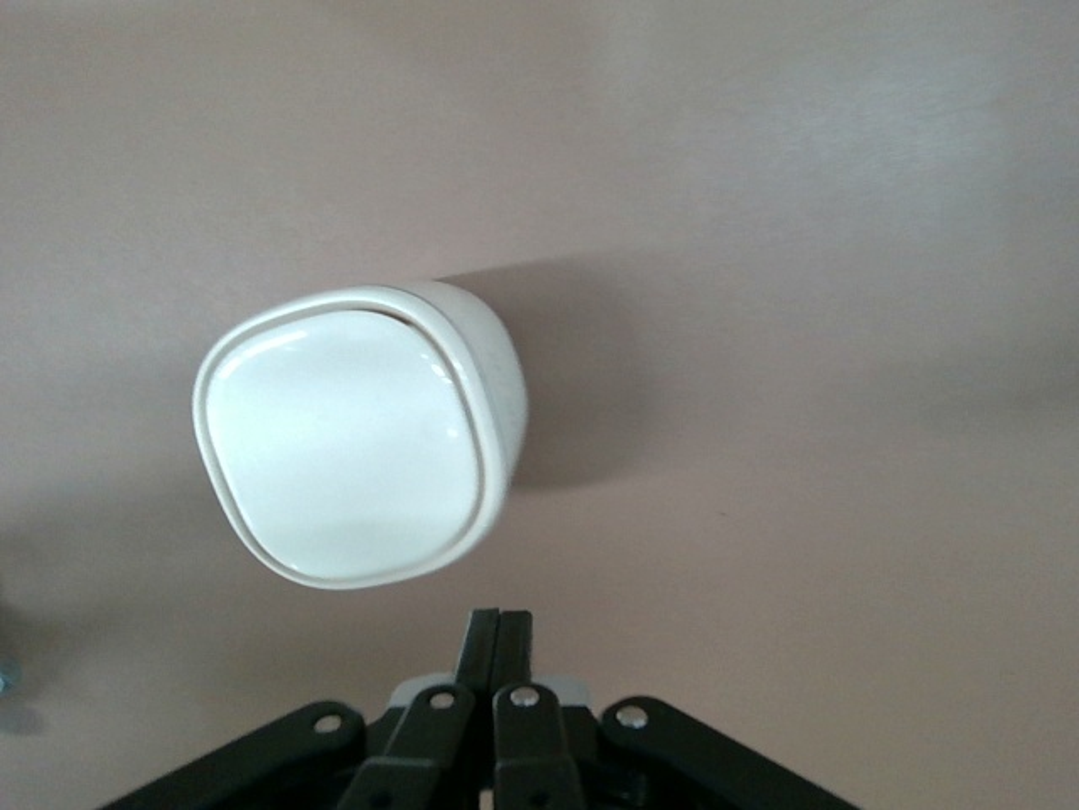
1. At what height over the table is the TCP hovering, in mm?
255 millimetres
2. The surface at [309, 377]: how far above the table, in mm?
137 millimetres
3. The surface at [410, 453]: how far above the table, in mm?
137 millimetres
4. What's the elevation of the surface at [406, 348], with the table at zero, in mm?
136 millimetres
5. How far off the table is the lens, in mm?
390 millimetres
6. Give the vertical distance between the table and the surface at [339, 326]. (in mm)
135 millimetres
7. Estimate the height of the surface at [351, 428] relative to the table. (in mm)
138 millimetres
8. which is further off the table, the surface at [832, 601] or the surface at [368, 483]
The surface at [368, 483]
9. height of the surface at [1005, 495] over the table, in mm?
0 millimetres
